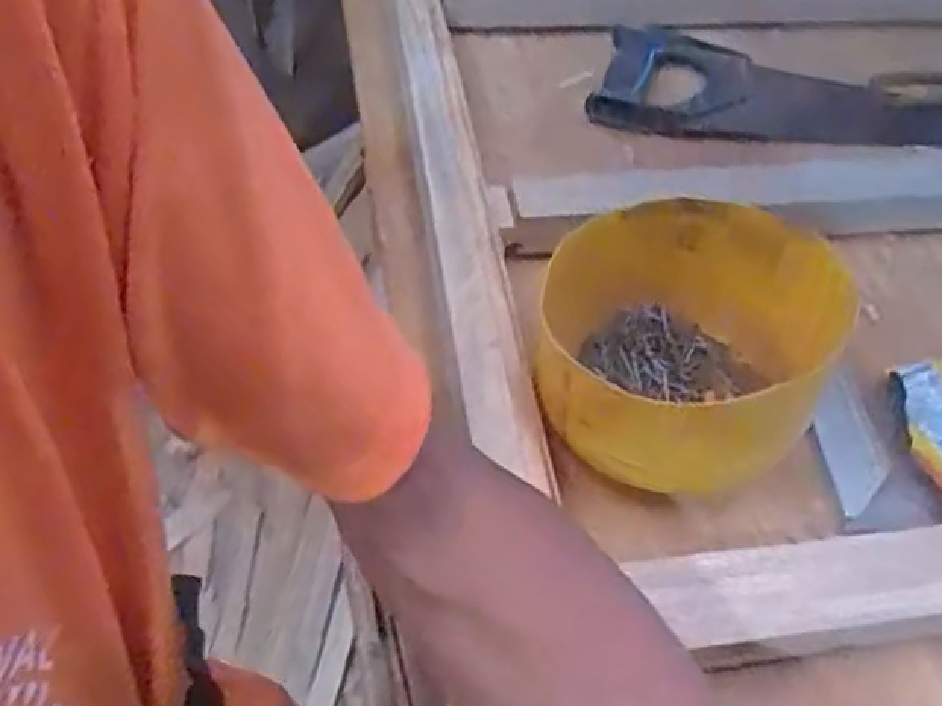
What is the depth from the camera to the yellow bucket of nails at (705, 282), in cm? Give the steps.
Edge pixels: (536, 339), (848, 337)
Real size parallel to the image plane ≈ 18.0 cm
Apparent size = √((848 − 536)² + (339 − 337)²) = 312 px
Focal length ≈ 870 px
Depth = focal length × real size ÷ apparent size = 870 × 18.0 ÷ 312 = 50.2 cm
